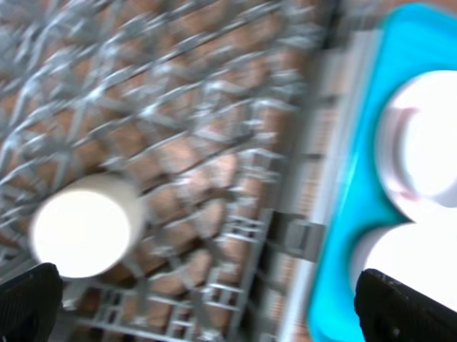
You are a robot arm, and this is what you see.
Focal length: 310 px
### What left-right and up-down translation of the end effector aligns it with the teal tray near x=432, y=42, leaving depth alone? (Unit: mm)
269 mm to the right, then 50 mm up

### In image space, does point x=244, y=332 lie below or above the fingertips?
below

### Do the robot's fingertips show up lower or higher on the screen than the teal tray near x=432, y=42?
lower

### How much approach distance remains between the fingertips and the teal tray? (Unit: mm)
332 mm

